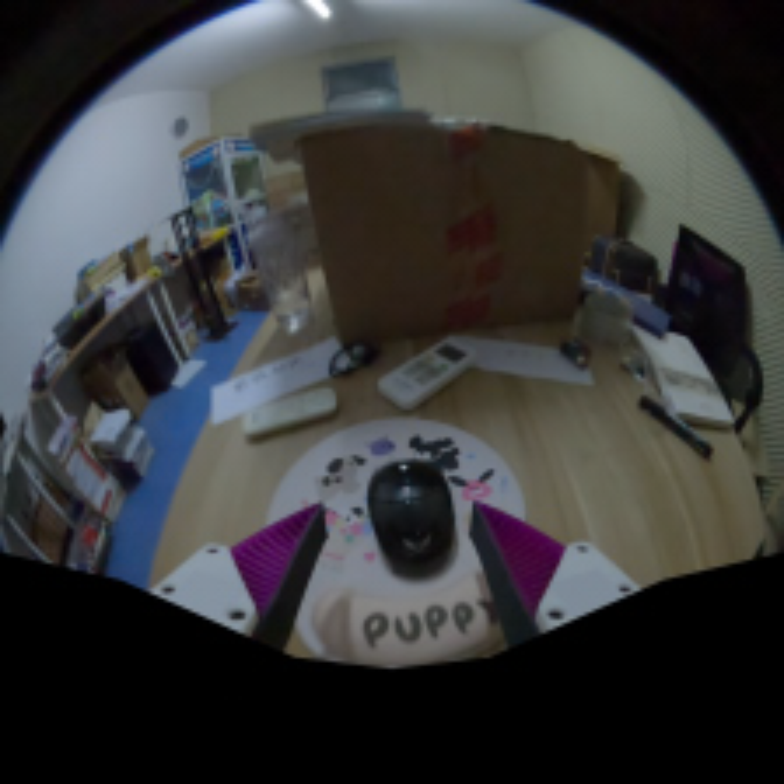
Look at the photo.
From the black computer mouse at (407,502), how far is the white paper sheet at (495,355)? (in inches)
approximately 10.8 inches
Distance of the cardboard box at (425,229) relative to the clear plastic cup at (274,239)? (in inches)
approximately 9.2 inches
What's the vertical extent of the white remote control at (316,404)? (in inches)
approximately 0.6 inches
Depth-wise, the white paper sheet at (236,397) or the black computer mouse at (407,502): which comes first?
the black computer mouse
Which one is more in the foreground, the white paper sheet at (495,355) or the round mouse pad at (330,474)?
the round mouse pad
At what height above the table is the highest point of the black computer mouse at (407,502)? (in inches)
approximately 2.0 inches
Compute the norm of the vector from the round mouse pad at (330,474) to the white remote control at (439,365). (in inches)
approximately 7.3 inches
